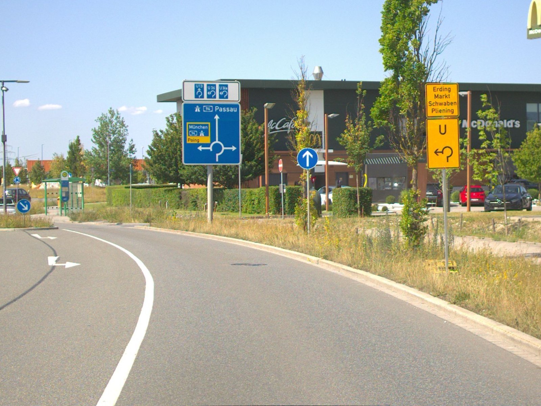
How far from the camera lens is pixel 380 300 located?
16.5 meters

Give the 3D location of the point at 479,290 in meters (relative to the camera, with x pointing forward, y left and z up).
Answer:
(15.40, -2.78, -1.15)

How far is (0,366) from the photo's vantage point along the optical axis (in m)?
10.1

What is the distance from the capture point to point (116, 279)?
20.2 meters

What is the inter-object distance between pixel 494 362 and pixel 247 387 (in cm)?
254

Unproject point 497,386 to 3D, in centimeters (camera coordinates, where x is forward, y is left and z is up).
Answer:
(925, -182, -146)

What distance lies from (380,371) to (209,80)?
130ft

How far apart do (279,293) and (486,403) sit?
919 cm

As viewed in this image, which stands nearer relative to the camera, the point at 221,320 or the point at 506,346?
the point at 506,346

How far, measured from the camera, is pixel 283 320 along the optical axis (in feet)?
45.3

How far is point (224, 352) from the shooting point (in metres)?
11.0

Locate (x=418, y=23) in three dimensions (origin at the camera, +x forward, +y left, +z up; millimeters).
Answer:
(22303, -2862, 3438)

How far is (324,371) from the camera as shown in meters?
9.82

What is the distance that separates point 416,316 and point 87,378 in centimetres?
588

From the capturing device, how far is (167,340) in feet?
38.6

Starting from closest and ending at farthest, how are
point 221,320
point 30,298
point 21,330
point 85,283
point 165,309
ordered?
point 21,330 < point 221,320 < point 165,309 < point 30,298 < point 85,283

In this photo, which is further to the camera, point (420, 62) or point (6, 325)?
point (420, 62)

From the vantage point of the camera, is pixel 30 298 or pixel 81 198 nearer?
pixel 30 298

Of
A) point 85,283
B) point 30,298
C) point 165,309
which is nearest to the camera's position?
point 165,309

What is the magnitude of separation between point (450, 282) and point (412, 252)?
5.42 meters

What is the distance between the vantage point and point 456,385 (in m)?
9.17

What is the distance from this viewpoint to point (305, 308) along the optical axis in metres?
15.3

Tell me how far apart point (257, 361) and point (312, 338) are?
188cm
